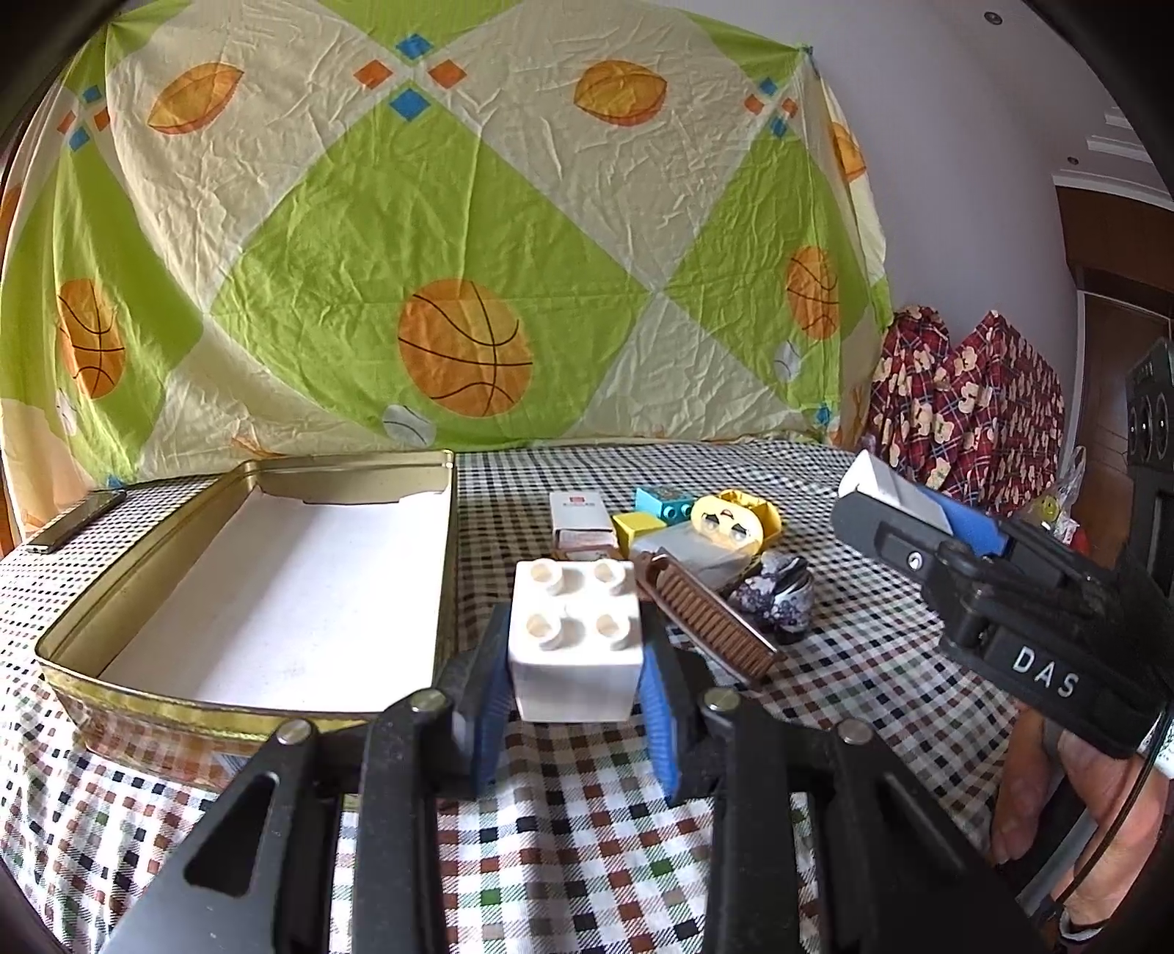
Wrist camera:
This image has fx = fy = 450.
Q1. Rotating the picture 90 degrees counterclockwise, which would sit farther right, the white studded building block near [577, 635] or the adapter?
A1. The white studded building block

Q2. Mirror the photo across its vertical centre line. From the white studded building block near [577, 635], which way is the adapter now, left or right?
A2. Left

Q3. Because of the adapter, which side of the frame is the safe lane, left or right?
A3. Left

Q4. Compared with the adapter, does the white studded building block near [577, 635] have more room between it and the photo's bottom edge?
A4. No

